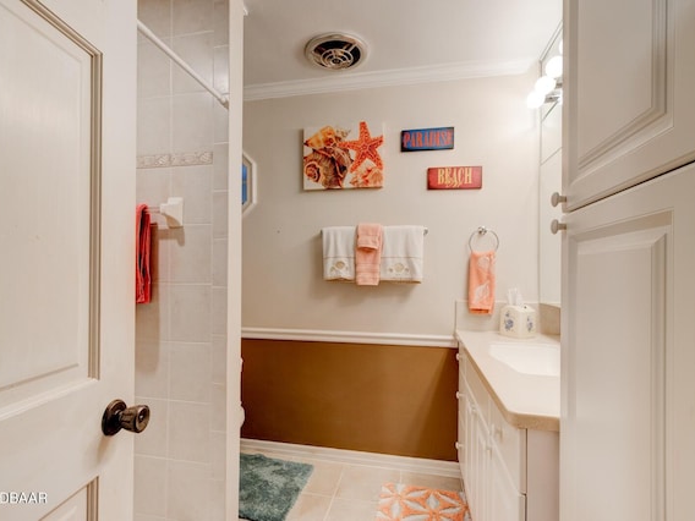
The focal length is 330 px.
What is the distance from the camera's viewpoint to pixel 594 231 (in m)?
0.65

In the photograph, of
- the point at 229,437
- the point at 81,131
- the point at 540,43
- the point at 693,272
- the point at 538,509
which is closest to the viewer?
the point at 693,272

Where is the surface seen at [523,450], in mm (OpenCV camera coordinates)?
(452, 490, 872)

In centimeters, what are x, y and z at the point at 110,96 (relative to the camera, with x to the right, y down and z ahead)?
(-44, -31, 62)

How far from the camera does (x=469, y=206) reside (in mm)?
2058

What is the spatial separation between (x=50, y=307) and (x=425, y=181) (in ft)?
6.32

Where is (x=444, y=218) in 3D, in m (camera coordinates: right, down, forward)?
(0.60, -0.26, 2.08)

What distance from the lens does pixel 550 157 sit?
1847 mm

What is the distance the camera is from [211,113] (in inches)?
54.9

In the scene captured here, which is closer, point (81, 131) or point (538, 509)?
point (81, 131)

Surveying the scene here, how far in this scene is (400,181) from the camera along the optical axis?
6.95 ft

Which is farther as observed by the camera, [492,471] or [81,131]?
[492,471]

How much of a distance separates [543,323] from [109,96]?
2.18 meters

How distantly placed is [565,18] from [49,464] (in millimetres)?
1355

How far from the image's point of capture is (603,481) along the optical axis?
585 millimetres

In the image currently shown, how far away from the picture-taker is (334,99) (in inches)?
86.1

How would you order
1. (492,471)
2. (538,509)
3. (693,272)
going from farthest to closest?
(492,471) > (538,509) > (693,272)

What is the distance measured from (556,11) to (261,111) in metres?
1.72

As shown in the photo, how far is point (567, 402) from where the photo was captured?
754mm

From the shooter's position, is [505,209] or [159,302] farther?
[505,209]

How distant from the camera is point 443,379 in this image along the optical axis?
2.05 meters

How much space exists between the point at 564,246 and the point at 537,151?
1.47 meters

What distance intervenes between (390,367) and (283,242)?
1065mm
